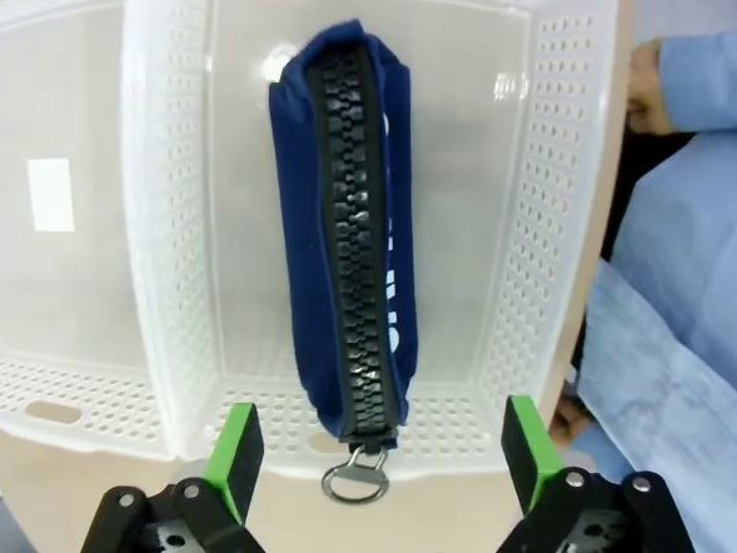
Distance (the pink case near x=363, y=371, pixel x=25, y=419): Not visible
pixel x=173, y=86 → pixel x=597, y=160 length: 20.9 cm
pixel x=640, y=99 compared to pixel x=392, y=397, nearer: Pixel x=392, y=397
